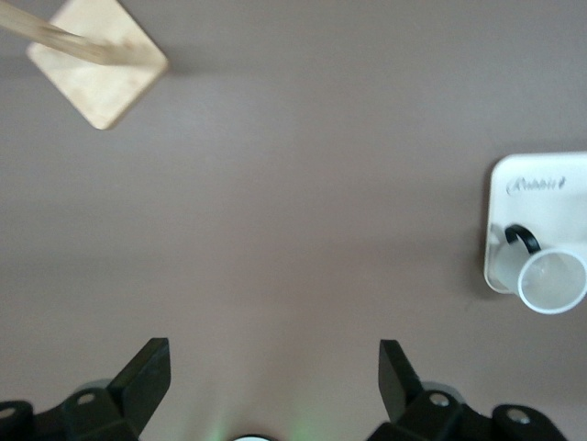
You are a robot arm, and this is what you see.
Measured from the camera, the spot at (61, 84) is 55.8 centimeters away.
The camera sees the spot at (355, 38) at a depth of 52.6 centimeters.
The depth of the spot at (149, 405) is 13.2 centimeters.
